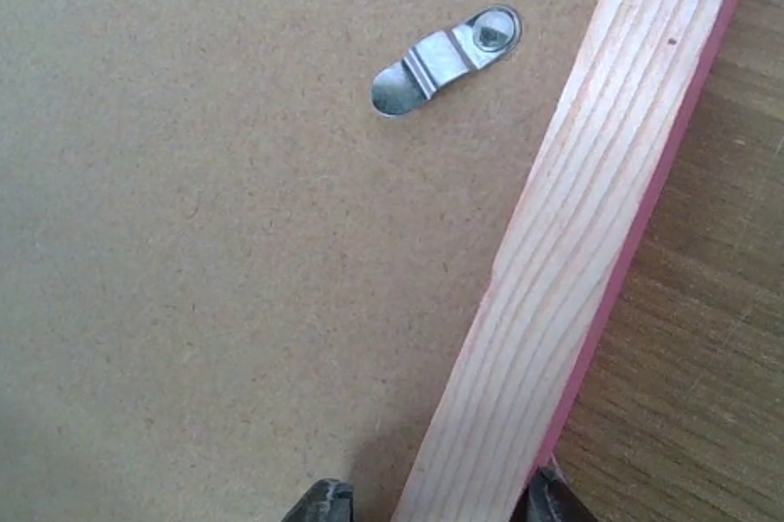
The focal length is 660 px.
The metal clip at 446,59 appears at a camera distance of 10.8 cm.
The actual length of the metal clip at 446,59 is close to 2.8 cm.
